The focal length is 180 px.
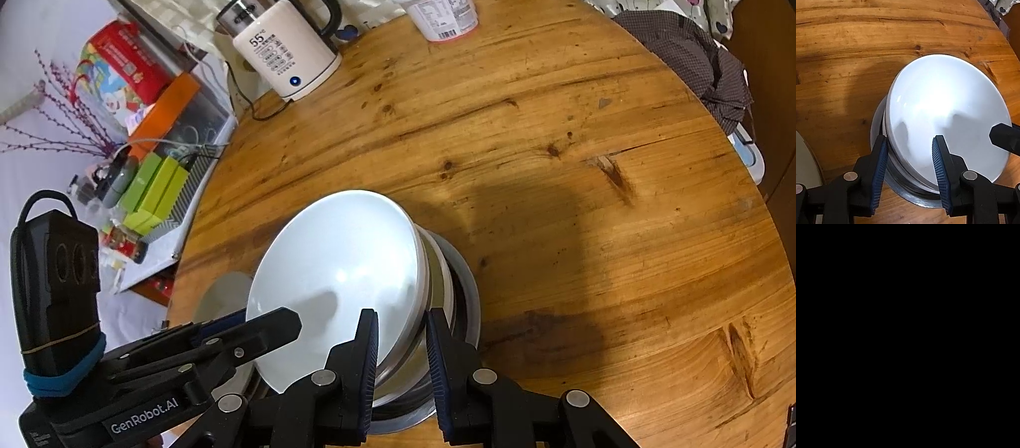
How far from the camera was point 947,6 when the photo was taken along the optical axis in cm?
34.1

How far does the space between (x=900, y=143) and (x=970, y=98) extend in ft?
0.285

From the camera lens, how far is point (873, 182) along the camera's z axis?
0.259 feet

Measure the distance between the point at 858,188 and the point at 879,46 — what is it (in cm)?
20.4

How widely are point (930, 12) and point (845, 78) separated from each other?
21.4 centimetres

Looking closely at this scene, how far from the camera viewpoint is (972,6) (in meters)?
0.383

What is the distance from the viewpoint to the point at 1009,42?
929 millimetres

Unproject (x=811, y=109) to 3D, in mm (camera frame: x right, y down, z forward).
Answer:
(-103, -1, 178)

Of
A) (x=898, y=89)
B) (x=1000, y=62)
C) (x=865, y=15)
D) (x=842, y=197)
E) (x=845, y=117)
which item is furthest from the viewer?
(x=1000, y=62)

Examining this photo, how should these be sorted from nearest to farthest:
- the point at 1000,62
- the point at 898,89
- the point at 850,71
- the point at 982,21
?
the point at 898,89, the point at 850,71, the point at 1000,62, the point at 982,21

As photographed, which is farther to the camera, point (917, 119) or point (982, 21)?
point (982, 21)

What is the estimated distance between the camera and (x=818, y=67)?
0.197 m

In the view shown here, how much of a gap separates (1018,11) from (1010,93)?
852mm

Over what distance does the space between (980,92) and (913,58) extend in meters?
0.121

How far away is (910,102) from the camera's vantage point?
145 mm

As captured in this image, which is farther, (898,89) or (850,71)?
(850,71)

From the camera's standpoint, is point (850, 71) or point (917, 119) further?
point (850, 71)

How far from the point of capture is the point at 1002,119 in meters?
0.154

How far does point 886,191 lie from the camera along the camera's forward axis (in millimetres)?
175

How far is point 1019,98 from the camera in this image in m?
0.302

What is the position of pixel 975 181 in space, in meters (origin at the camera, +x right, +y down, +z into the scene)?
(0.030, 0.032, 0.075)

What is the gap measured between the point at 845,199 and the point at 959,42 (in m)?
0.305

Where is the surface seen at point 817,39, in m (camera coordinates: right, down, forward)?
(-0.121, -0.094, 0.209)
